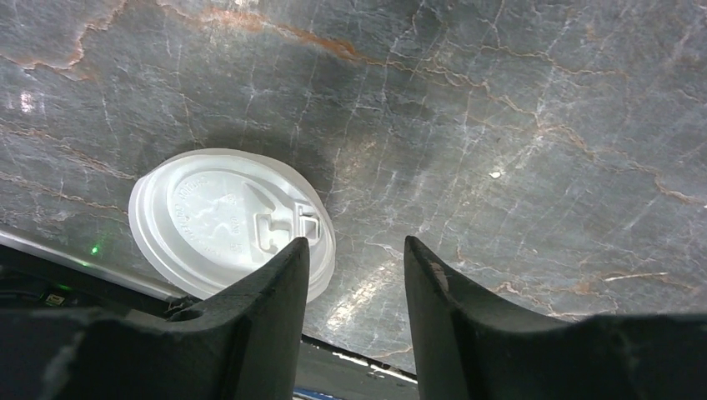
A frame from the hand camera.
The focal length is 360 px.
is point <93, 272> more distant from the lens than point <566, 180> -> Yep
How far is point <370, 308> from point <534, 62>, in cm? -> 15.8 centimetres
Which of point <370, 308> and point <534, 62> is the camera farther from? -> Point <370, 308>
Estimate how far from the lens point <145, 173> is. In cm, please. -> 16.0 centimetres
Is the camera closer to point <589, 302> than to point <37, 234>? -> Nope
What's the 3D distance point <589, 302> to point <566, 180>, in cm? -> 10.1 centimetres
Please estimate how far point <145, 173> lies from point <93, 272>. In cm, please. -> 8.5 centimetres
